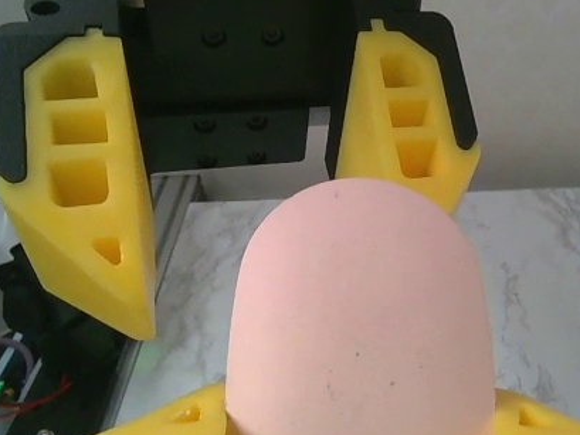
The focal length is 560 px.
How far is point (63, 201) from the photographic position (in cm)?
11.9

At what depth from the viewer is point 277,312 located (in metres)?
0.086

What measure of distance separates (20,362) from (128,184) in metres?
0.511

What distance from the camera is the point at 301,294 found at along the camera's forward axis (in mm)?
86

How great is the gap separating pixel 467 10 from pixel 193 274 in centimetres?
43.3

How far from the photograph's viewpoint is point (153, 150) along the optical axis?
0.170 meters

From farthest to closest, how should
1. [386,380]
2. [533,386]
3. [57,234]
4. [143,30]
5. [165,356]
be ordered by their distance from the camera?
[165,356] > [533,386] > [143,30] > [57,234] > [386,380]

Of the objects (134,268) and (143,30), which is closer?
(134,268)

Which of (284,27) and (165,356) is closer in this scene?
(284,27)

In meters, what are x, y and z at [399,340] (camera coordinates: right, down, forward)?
(0.016, 0.018, 0.081)

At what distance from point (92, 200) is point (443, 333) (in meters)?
0.078

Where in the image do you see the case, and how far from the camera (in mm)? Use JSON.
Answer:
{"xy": [362, 360], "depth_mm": 80}

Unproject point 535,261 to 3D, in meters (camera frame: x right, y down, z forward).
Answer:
(0.270, 0.049, 0.591)

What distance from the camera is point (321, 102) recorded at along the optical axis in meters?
0.172

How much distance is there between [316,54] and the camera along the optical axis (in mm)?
161

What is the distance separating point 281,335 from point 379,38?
8.4cm

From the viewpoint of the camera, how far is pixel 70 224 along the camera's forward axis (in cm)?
11.2

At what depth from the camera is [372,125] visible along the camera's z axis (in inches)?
5.08
